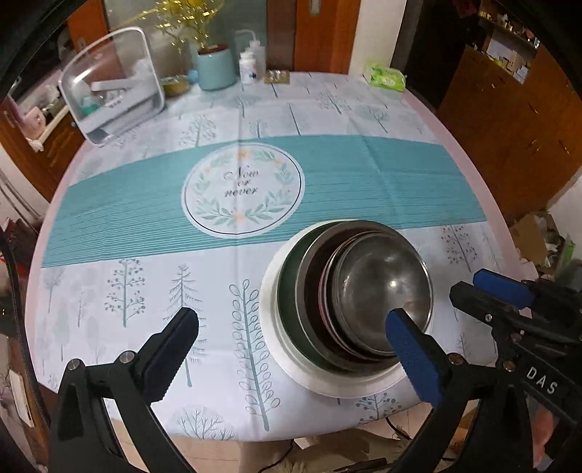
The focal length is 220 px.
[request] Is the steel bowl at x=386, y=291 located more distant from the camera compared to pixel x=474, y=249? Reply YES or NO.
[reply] NO
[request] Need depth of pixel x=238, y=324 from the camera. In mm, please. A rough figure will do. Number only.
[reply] 251
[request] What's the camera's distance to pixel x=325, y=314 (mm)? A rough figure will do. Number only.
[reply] 173
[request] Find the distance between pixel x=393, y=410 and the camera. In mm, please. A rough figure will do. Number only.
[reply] 203
